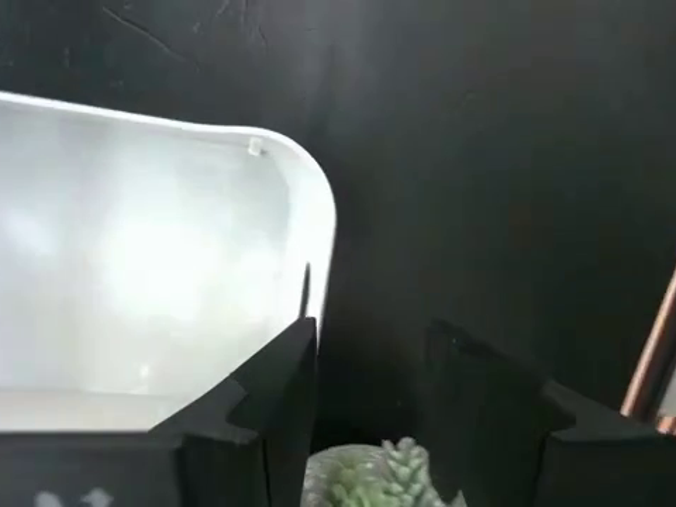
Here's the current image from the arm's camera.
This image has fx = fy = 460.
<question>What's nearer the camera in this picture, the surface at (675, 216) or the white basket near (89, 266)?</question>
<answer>the white basket near (89, 266)</answer>
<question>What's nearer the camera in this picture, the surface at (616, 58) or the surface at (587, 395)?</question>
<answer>the surface at (616, 58)</answer>
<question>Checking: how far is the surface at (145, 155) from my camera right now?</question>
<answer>7.7in</answer>
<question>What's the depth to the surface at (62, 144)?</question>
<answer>7.5in</answer>
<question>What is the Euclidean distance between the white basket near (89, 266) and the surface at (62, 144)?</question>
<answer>2.1in</answer>
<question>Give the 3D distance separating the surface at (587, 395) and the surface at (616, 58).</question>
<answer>7.4in</answer>
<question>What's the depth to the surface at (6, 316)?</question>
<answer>8.1in</answer>
